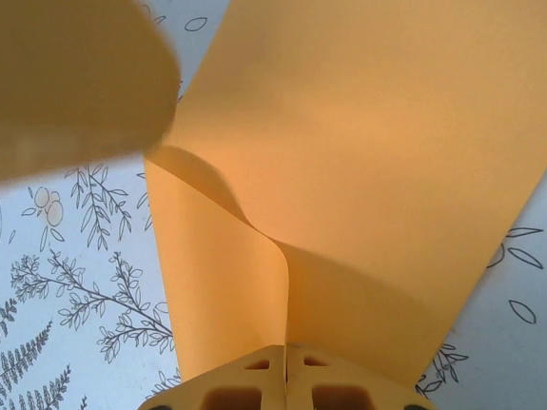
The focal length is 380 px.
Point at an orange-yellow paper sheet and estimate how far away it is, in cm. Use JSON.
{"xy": [381, 135], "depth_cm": 9.3}
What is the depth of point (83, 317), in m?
0.128
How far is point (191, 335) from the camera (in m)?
0.108
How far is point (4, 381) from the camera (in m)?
0.141
